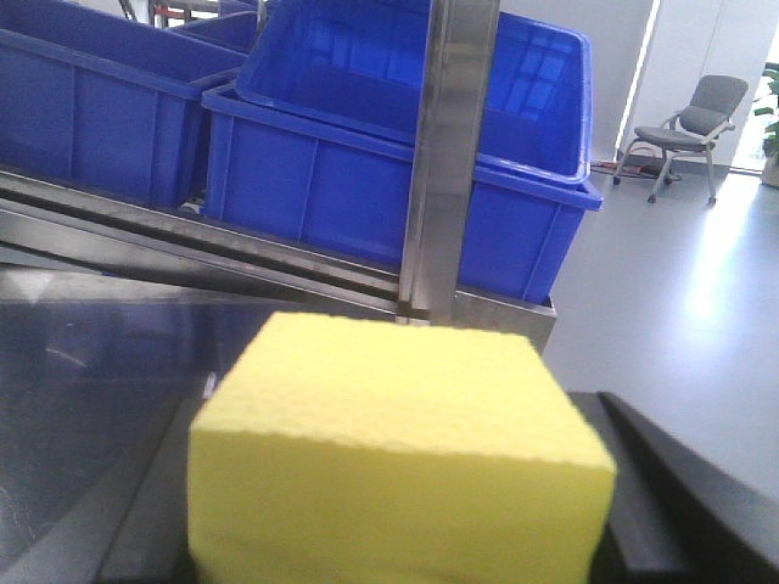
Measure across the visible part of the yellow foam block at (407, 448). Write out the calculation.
Physical size: about 5.2 cm
Endpoints: (190, 448), (603, 448)
Size in the image = 603 - 190 = 413 px
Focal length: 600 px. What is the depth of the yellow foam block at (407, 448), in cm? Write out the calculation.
Distance from the camera = focal length * physical size / size in the image = 600 * 5.2 / 413 = 7.6 cm
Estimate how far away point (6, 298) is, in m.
0.613
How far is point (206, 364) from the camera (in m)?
0.550
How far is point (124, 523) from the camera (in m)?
0.079
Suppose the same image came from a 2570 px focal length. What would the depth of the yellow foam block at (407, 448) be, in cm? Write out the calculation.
Distance from the camera = focal length * physical size / size in the image = 2570 * 5.2 / 413 = 32.4 cm
